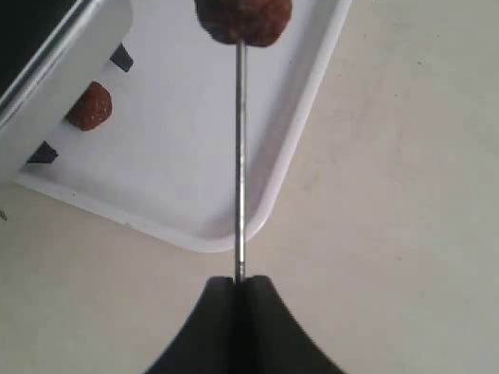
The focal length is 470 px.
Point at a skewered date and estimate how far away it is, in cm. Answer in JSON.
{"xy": [240, 6], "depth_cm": 9.9}
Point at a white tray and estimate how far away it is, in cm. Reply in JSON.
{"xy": [152, 170], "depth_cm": 23.8}
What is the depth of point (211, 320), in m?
0.093
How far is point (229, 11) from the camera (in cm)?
10.0
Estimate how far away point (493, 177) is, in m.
0.218
